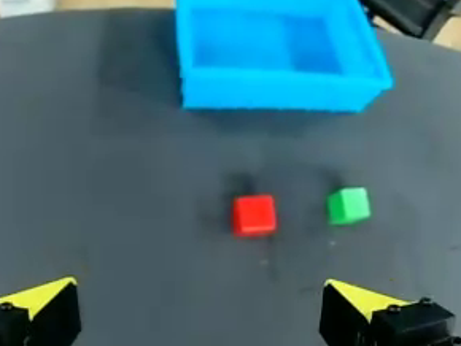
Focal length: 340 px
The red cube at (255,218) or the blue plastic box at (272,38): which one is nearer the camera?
The red cube, I think.
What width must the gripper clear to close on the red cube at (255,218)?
Roughly 3.7 cm.
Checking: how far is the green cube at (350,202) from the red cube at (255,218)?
Straight line: 10.2 cm.
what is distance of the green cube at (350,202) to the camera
It's roughly 30.4 cm from the lens.
